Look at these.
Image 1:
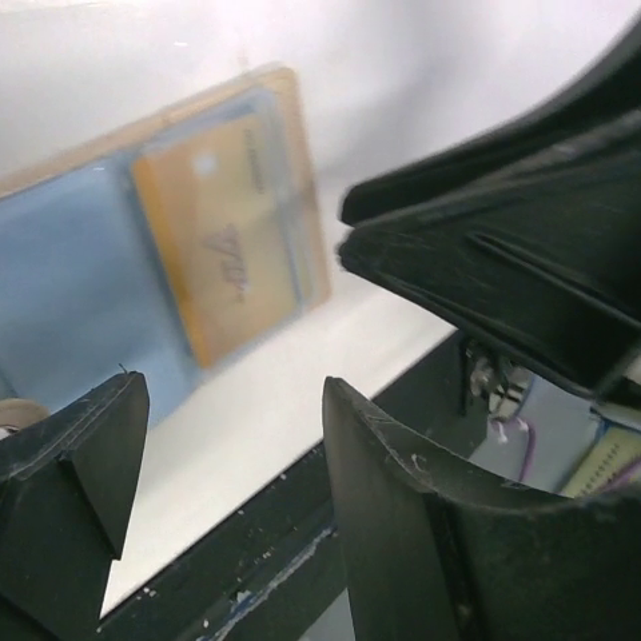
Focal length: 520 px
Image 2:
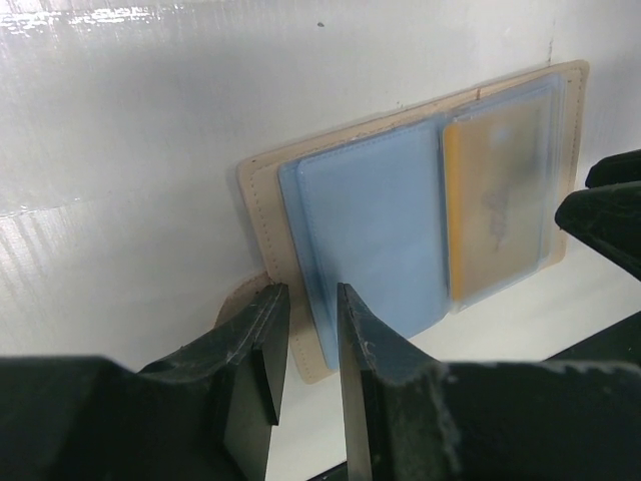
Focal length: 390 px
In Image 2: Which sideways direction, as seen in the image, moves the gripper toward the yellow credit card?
Right.
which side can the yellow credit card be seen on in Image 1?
Left.
